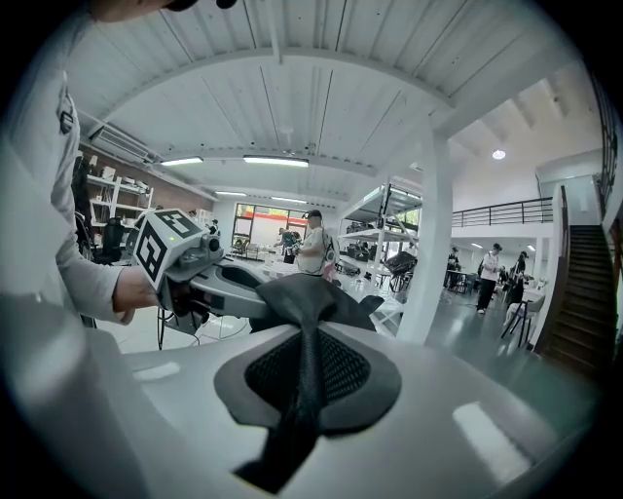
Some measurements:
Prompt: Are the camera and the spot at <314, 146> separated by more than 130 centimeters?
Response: yes

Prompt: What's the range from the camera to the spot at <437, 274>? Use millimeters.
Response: 1066 millimeters or so.

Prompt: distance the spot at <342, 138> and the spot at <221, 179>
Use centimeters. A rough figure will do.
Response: It's about 364 centimeters.

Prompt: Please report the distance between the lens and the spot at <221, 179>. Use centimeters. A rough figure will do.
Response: It's 363 centimeters away.

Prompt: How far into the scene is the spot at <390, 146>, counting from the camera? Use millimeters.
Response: The depth is 1694 millimeters.

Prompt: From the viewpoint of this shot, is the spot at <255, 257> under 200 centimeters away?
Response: no

